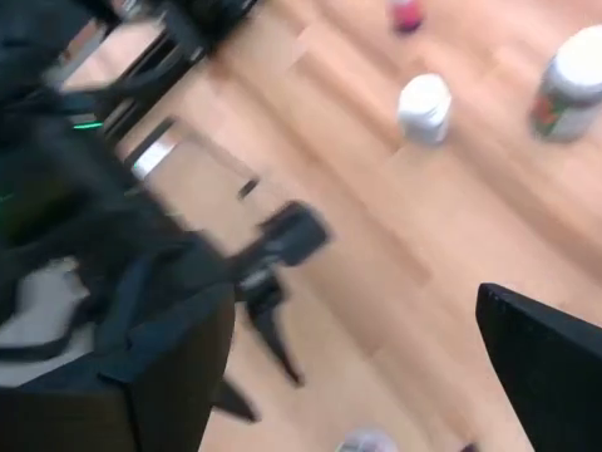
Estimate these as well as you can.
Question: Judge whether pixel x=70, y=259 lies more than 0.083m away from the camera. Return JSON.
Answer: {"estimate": true}

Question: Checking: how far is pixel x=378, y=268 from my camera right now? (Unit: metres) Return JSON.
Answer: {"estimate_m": 0.470}

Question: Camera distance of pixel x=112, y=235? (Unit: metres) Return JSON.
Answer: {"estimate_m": 0.197}

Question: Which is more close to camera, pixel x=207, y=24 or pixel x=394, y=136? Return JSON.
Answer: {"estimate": "pixel x=394, y=136"}

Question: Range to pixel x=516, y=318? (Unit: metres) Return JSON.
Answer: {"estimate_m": 0.087}

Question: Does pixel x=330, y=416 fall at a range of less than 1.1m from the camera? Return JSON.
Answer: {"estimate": true}

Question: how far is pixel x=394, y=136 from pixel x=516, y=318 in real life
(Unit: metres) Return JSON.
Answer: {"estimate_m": 0.436}

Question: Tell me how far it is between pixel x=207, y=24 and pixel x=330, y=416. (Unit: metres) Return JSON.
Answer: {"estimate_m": 0.556}

